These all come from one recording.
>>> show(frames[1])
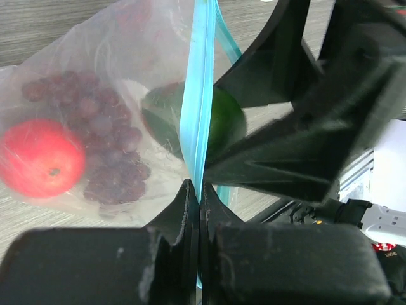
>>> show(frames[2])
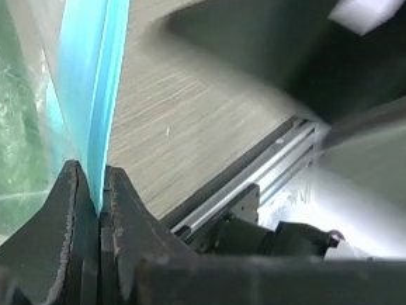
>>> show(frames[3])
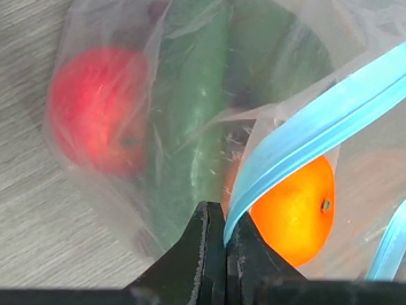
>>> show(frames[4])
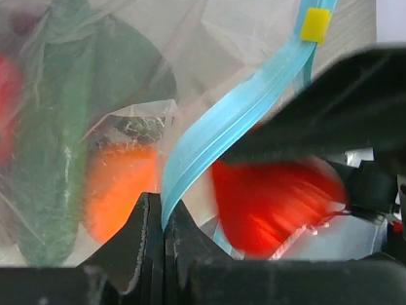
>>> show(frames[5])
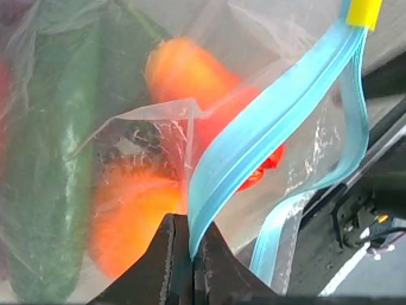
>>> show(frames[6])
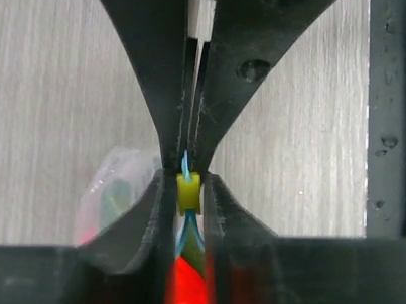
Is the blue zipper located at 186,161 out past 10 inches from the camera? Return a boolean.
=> false
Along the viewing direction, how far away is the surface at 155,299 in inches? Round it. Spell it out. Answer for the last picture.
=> three inches
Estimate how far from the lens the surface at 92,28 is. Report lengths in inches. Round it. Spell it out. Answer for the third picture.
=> twelve inches
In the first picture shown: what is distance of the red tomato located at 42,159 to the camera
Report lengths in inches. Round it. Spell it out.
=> ten inches
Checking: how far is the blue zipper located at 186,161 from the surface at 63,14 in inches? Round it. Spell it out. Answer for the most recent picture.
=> thirteen inches
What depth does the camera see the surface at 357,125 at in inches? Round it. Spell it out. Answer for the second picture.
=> six inches
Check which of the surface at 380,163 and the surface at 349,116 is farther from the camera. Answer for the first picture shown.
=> the surface at 380,163
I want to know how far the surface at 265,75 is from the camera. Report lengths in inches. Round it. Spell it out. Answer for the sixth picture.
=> four inches
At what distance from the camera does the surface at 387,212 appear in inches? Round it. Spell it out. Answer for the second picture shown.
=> six inches
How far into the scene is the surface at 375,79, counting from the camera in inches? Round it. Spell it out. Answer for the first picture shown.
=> four inches
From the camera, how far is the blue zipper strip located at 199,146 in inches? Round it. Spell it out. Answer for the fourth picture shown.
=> five inches
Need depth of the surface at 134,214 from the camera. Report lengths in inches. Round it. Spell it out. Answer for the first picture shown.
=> fourteen inches
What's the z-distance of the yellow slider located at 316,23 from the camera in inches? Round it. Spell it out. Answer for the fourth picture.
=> seven inches
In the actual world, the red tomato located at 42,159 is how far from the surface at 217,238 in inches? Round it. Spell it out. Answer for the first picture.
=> eleven inches
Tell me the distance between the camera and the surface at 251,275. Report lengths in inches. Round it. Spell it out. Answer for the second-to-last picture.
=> four inches
